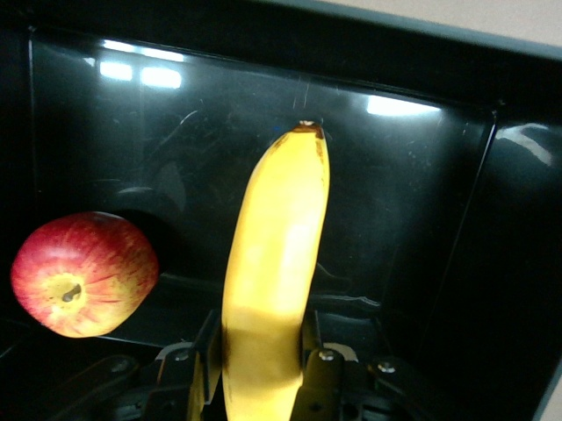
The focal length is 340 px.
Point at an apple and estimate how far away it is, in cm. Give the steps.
Pixel: (84, 269)
Edge pixels: (33, 231), (133, 310)
Size in pixels = √((133 - 33)² + (310 - 231)²) = 127 px
Actual size ≈ 6.9 cm
Depth = focal length × actual size / size in pixels = 340 × 6.9 / 127 = 18.5 cm
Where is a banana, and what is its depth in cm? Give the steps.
Pixel: (274, 252)
Edge pixels: (228, 265), (311, 277)
Size in pixels = √((311 - 228)² + (277 - 265)²) = 84 px
Actual size ≈ 3.2 cm
Depth = focal length × actual size / size in pixels = 340 × 3.2 / 84 = 13.0 cm
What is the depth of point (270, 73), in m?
0.21
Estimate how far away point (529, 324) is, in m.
0.17
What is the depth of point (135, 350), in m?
0.26
